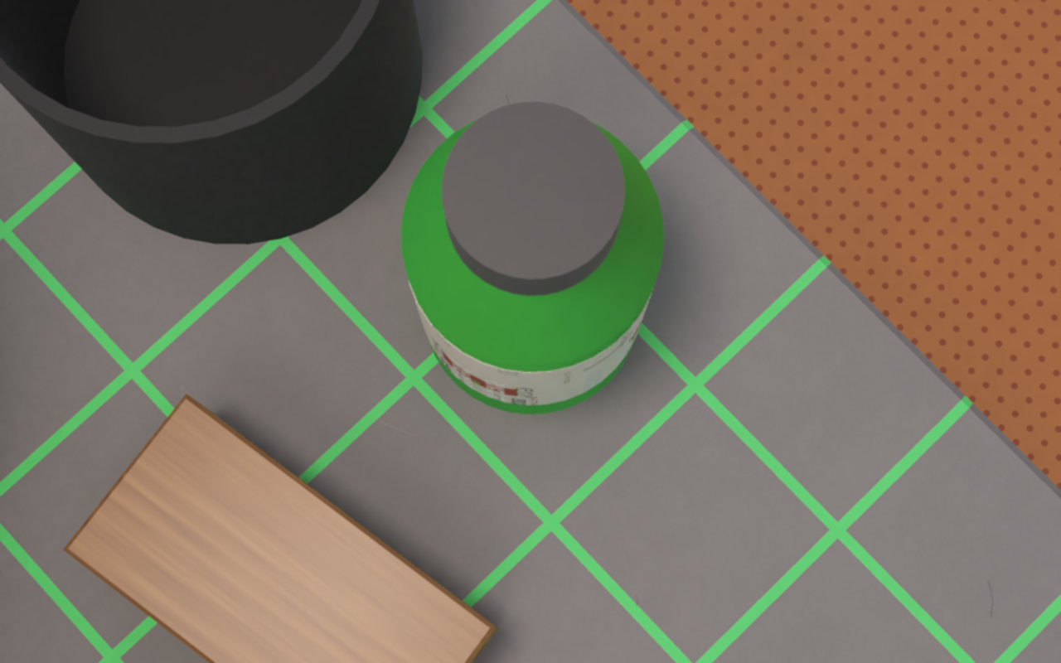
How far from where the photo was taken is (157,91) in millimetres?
366

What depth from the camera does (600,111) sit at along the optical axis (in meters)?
0.369

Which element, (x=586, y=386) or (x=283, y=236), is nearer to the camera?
(x=586, y=386)

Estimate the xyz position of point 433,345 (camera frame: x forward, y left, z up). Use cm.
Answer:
(33.6, 2.0, -0.3)

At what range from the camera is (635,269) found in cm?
28.7

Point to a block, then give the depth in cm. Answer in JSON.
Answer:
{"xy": [262, 560], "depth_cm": 31.9}

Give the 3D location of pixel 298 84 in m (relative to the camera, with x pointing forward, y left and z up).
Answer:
(0.291, 0.041, 0.044)

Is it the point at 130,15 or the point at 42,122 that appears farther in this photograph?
the point at 130,15

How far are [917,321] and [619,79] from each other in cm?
88.2

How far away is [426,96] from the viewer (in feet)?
1.213

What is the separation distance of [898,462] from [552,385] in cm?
8.6

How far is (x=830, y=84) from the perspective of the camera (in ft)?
4.081

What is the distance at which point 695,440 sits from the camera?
13.99 inches

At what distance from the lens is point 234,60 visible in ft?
1.204

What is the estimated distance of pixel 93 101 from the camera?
365 millimetres

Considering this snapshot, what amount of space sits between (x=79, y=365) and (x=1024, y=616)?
212 millimetres

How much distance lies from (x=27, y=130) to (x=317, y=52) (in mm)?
68

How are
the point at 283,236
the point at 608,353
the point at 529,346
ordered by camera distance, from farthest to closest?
1. the point at 283,236
2. the point at 608,353
3. the point at 529,346
